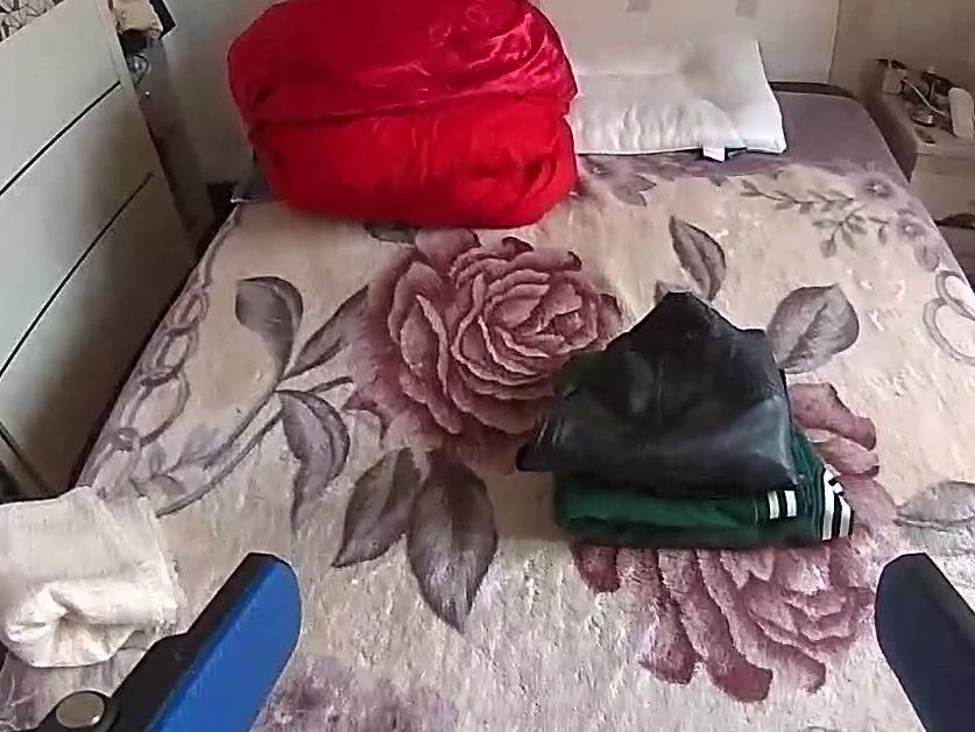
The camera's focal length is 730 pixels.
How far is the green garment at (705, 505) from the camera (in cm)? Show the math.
Real size ≈ 29.1 cm
Endpoints: (568, 534), (835, 479)
Size in the image = sqrt((835 - 568)^2 + (534 - 479)^2) = 273 px
Depth = focal length * real size / size in the image = 730 * 29.1 / 273 = 77.8 cm
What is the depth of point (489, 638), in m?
0.660
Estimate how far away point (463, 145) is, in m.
1.082
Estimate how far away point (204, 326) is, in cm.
100.4
